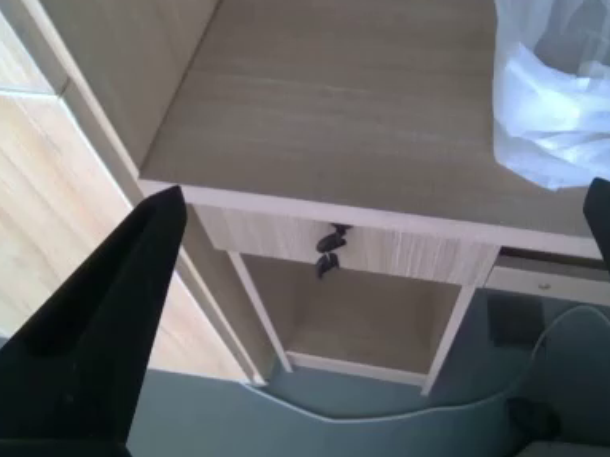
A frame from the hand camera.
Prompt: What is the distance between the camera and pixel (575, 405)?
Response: 100.2 centimeters.

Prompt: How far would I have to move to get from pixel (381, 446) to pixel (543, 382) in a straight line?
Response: 35.2 centimeters.

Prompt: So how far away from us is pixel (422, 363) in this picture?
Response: 96.3 centimeters.

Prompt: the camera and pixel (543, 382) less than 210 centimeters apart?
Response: Yes.

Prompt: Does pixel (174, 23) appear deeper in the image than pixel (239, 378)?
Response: No.

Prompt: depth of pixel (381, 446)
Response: 101.0 centimeters.

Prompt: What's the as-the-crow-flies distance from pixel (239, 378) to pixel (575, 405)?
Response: 66.0 centimeters.

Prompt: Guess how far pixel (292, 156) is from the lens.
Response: 46.4 centimeters.

